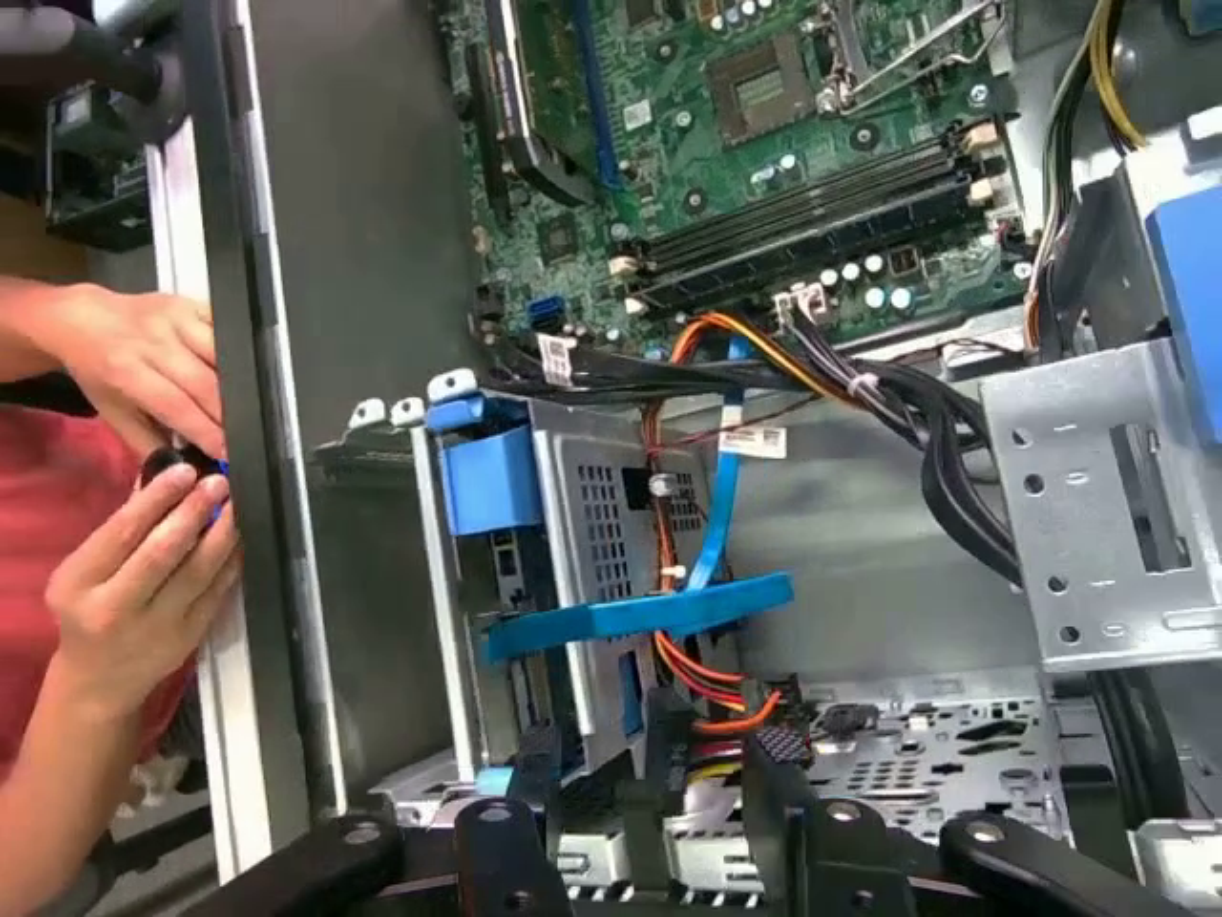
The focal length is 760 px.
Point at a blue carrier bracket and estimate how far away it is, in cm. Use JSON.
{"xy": [697, 610], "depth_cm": 17.3}
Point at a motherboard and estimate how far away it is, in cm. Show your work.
Location: (680, 157)
Edge pixels: (470, 179), (1012, 179)
Apparent size = 1012 - 470 = 542 px
Real size ≈ 25.7 cm
Distance = focal length × real size / apparent size = 760 × 25.7 / 542 = 36.0 cm
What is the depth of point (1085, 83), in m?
0.269
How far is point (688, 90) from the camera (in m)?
0.345
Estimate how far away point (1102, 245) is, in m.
0.181
